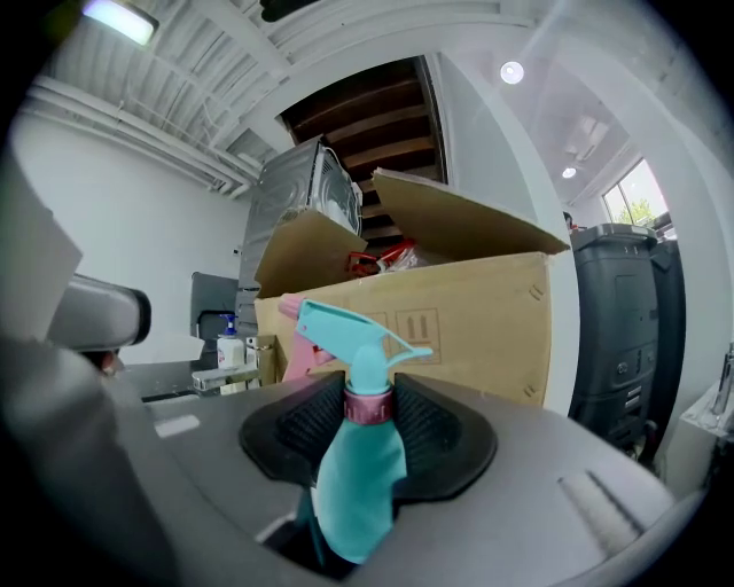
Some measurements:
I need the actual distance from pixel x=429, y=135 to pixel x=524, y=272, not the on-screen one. 169.6 cm
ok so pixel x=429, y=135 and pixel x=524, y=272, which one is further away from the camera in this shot Pixel x=429, y=135
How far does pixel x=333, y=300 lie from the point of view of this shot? 24.4 cm
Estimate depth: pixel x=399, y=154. 126.4 cm
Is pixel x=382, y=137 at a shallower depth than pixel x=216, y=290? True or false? True
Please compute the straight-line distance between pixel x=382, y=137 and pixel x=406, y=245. 141.9 cm
